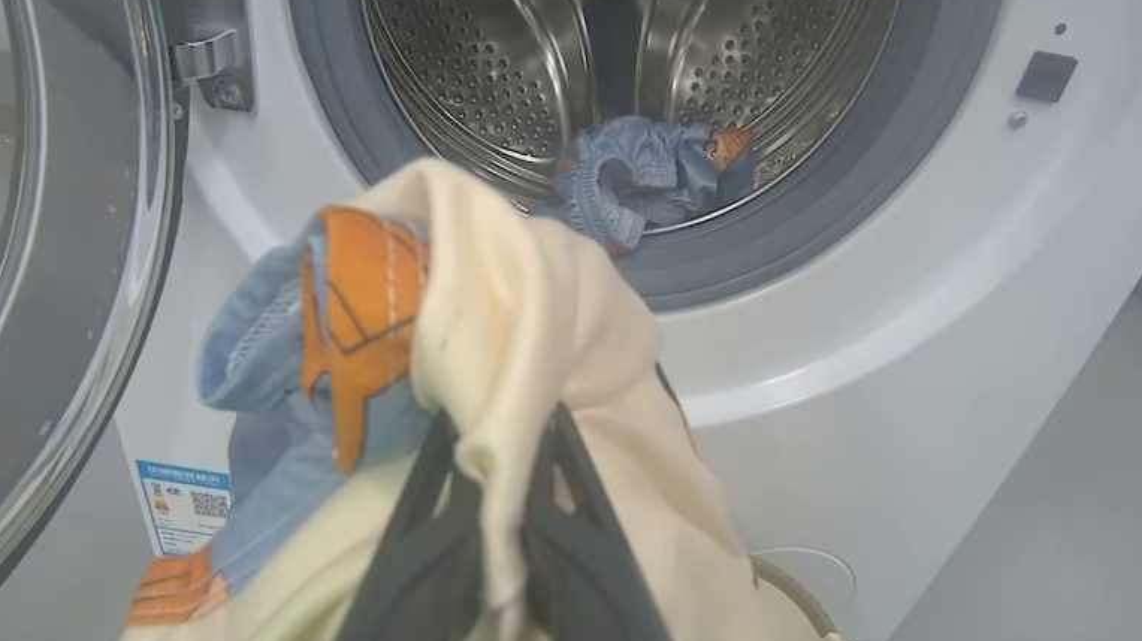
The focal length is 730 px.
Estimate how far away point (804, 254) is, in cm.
41.0
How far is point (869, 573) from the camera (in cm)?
53.5
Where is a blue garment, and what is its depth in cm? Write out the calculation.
Position in the image: (639, 178)
Edge pixels: (611, 120), (663, 224)
Apparent size = sqrt((663 - 611)**2 + (224 - 120)**2) = 116 px
Physical size ~ 7.7 cm
Distance = focal length * physical size / apparent size = 730 * 7.7 / 116 = 48.5 cm
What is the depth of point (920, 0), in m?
0.348
